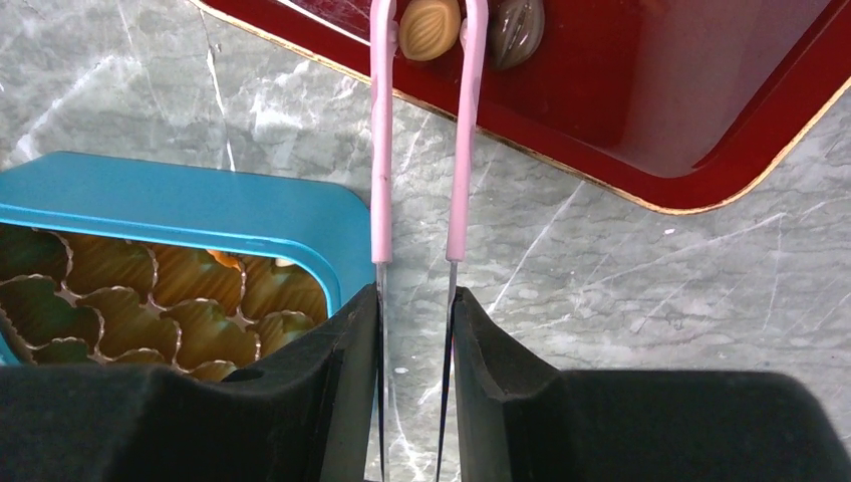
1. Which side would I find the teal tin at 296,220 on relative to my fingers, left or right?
Pretty sure it's left.
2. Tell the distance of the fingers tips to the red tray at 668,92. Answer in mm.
About 125 millimeters straight-line.
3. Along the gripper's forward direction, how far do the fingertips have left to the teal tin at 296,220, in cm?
About 3.9 centimeters, forward only.
